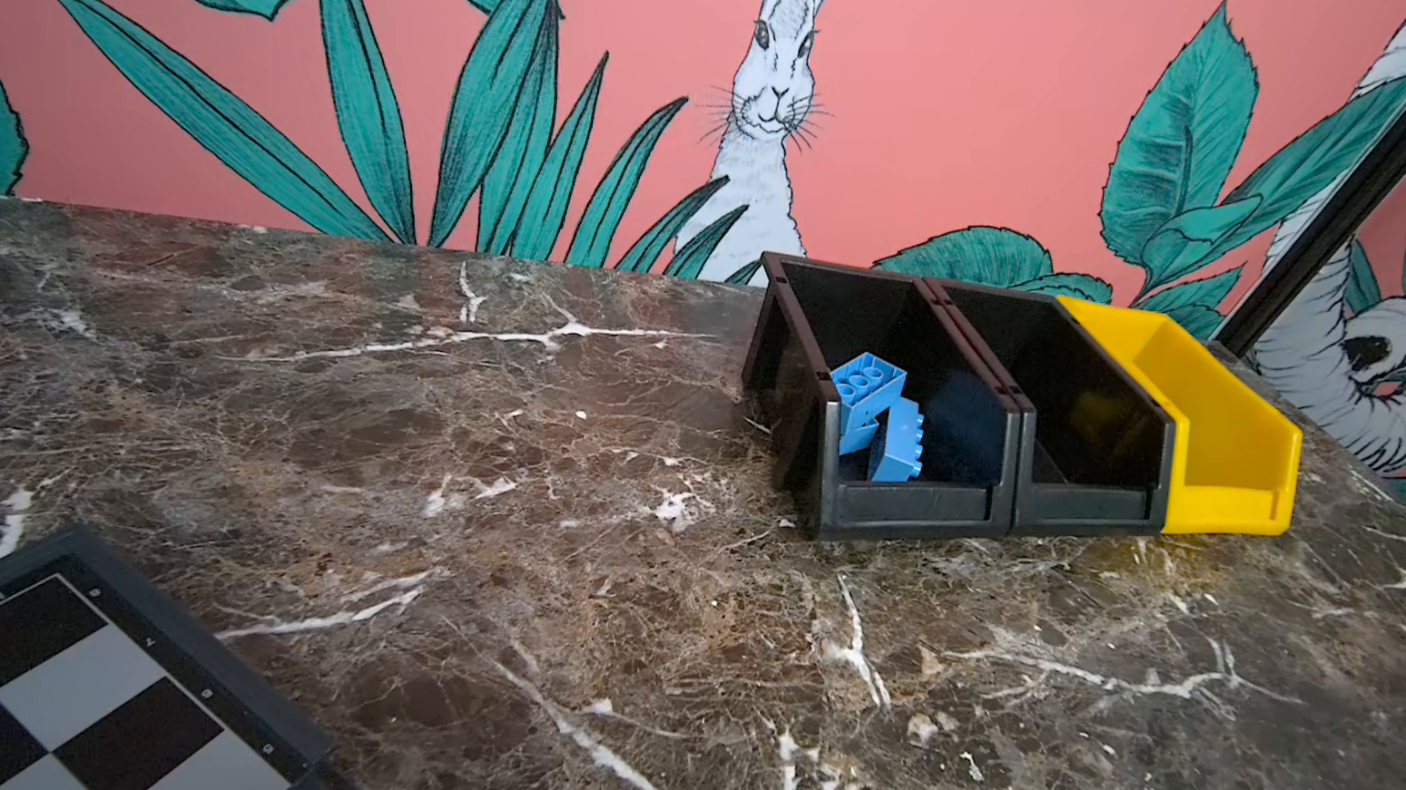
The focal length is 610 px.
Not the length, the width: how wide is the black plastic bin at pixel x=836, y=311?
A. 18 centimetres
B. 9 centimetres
A. 18 centimetres
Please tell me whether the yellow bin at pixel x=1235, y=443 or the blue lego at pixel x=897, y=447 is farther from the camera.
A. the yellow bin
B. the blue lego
A. the yellow bin
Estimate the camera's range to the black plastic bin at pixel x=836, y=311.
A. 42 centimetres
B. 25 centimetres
A. 42 centimetres
